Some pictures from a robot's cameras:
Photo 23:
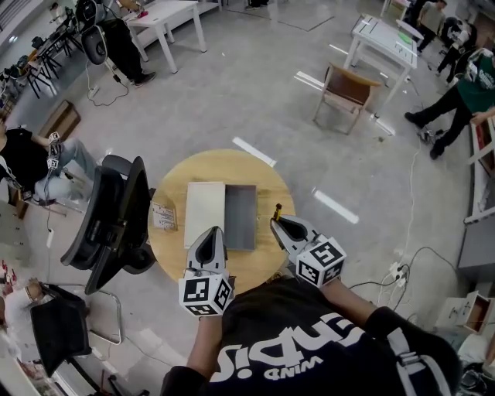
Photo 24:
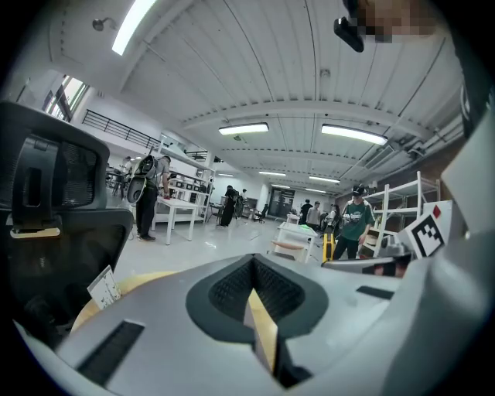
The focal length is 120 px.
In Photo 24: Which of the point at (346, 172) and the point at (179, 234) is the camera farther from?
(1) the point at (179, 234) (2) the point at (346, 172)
(2)
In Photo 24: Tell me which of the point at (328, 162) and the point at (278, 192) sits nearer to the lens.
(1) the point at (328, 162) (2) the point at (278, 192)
(1)
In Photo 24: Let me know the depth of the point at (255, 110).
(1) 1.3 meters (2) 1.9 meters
(2)
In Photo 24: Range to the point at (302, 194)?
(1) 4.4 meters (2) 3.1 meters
(1)
